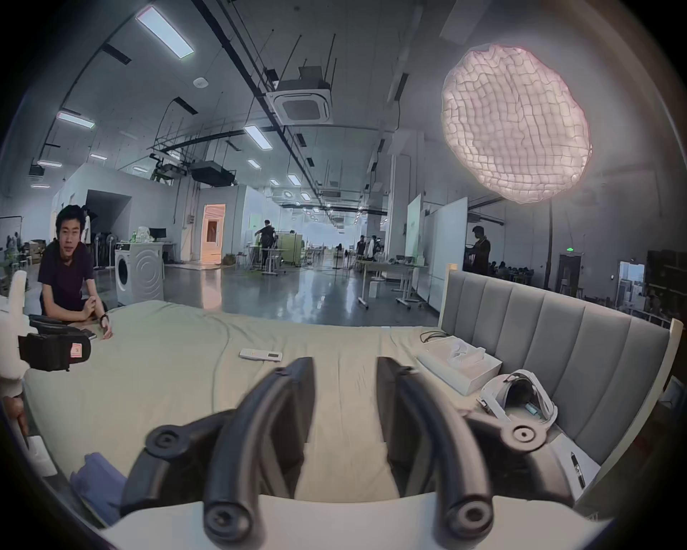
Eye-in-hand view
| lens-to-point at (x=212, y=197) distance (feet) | 20.6 |
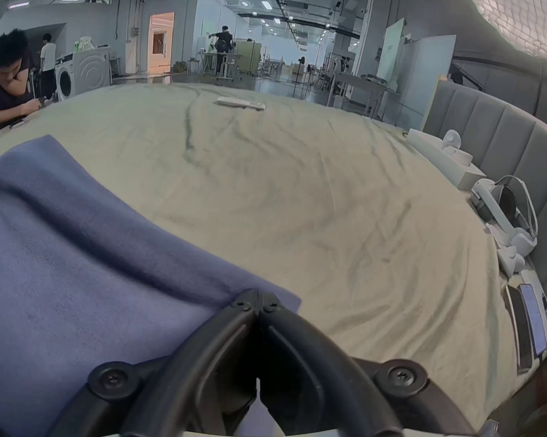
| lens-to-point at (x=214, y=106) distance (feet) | 1.8 |
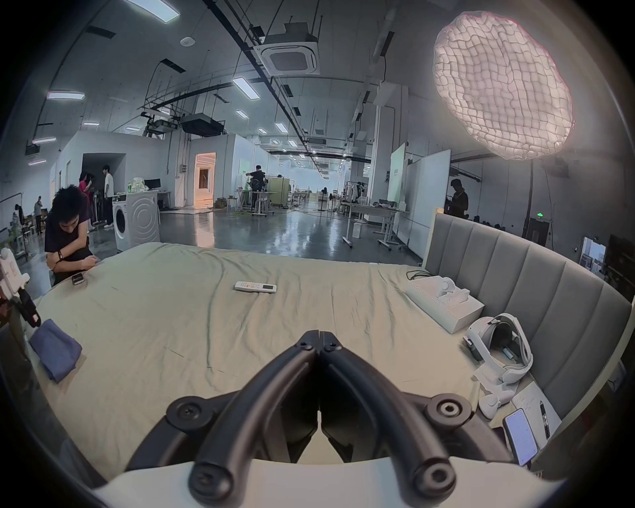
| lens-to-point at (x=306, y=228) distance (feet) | 14.4 |
